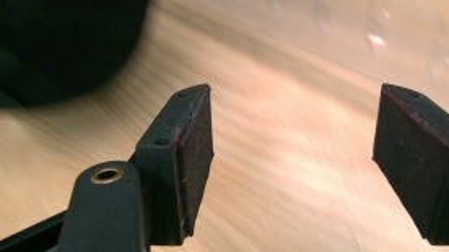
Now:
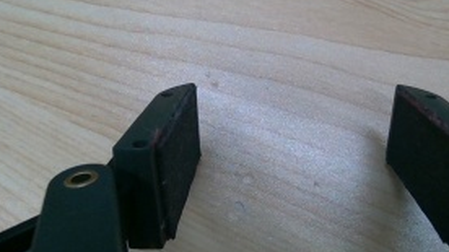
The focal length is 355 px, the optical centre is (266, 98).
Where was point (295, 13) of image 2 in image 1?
hidden
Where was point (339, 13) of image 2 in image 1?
hidden
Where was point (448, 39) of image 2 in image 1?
out of view
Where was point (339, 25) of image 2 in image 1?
hidden
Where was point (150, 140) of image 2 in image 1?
on the gripper
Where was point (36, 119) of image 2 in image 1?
[237, 241]
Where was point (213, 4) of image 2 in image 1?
[354, 175]
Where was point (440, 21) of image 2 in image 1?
out of view
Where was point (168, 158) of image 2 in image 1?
on the gripper
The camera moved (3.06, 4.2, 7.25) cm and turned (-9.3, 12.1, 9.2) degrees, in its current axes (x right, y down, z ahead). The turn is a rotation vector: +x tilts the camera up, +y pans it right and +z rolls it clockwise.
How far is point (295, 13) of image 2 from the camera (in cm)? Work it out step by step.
Same point in image 1: hidden, so can't triangulate
Depth by eye ≈ 13.6 cm
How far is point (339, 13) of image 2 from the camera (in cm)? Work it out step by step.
Same point in image 1: hidden, so can't triangulate
Depth by eye ≈ 13.6 cm
